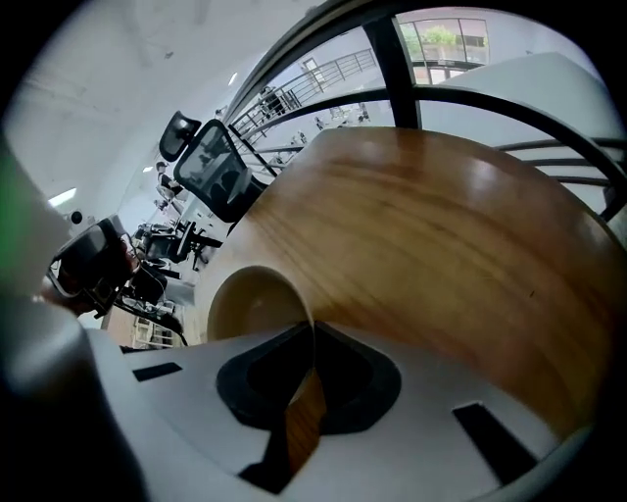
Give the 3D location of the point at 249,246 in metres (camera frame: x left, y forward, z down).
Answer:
(0.120, 0.276, -0.007)

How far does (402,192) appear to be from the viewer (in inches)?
6.08

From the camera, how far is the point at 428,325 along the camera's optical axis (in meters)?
0.094

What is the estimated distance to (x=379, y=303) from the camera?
125 mm

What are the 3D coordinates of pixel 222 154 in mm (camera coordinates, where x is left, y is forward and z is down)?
(499, 683, -544)

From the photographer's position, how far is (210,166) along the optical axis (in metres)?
0.706

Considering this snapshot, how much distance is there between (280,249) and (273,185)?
19.2cm

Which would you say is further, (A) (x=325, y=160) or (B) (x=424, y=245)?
(A) (x=325, y=160)

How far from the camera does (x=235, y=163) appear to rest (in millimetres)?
742

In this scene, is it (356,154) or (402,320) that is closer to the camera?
(402,320)

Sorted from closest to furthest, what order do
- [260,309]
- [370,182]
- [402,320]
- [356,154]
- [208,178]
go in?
[402,320], [260,309], [370,182], [356,154], [208,178]

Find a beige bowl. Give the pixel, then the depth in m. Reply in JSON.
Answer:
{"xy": [251, 305], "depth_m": 0.143}

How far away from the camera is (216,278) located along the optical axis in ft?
0.994

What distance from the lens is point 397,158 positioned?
17.7cm

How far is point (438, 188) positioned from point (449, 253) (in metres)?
0.079

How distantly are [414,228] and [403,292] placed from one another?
65 mm

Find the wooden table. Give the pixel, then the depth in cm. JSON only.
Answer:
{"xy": [440, 225], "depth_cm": 11.8}

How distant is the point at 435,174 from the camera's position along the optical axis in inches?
5.41

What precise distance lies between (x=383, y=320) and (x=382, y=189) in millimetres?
152
